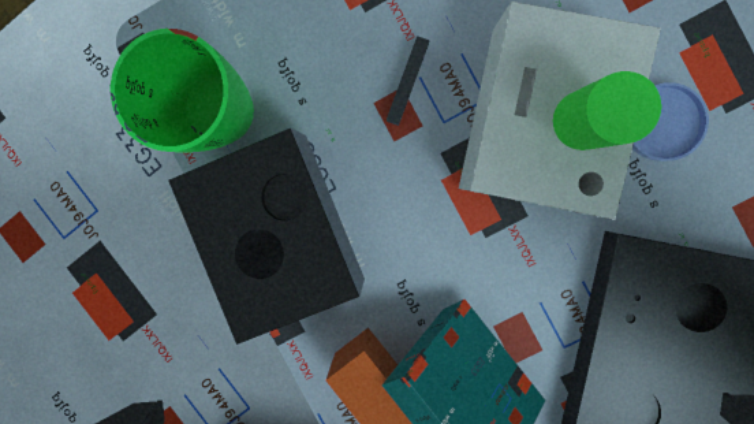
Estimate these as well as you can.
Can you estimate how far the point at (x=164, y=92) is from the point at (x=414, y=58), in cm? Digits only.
17.2

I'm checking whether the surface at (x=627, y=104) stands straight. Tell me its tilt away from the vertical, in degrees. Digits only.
90

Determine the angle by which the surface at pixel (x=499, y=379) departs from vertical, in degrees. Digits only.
41

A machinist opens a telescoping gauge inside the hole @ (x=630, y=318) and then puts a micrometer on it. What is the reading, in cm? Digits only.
0.7

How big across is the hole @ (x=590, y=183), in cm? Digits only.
1.5

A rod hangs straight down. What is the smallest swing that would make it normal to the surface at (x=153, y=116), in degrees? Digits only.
85

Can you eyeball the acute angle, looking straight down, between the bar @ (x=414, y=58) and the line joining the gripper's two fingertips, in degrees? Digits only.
69

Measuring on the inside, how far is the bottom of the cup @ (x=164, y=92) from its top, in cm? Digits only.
9.0

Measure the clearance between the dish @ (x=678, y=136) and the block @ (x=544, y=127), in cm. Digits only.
1.3

